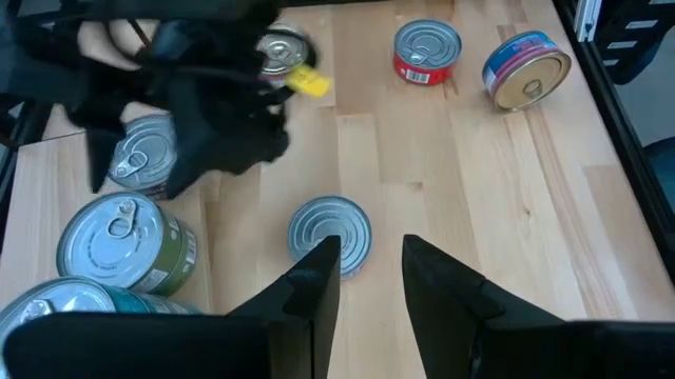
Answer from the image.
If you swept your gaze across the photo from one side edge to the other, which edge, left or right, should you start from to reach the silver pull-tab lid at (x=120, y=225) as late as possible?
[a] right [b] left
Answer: [a]
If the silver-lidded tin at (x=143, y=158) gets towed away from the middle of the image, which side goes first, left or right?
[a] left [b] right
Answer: [a]
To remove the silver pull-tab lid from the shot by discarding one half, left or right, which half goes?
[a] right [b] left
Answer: [b]
